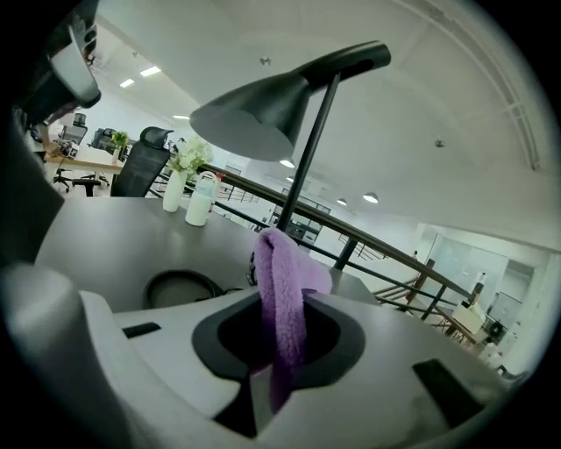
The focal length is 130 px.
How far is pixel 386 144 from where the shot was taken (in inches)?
93.18

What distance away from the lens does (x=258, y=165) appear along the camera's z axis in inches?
224.52

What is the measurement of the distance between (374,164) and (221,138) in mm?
4427

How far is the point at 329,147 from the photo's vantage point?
3.591 meters

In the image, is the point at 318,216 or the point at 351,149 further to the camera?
the point at 351,149

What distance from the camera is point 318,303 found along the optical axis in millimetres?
74

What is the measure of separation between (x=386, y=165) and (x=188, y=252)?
14.625 feet

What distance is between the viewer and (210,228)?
52.0 centimetres

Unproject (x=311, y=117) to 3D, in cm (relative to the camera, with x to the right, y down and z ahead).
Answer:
(72.6, -253.4, 267.6)

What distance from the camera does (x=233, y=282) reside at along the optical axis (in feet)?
0.964

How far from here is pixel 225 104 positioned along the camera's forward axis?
98 mm

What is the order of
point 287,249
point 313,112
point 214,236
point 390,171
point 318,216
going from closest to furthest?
1. point 287,249
2. point 214,236
3. point 318,216
4. point 313,112
5. point 390,171

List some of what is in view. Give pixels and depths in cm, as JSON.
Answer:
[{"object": "cone shade", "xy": [251, 118], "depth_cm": 10.7}]

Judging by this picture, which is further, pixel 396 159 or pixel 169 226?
pixel 396 159

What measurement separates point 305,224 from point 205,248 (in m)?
6.879

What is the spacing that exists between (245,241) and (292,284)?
0.517m

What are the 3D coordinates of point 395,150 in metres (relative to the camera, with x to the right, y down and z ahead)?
(2.732, -1.696, 2.338)

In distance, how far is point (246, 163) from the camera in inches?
203.34
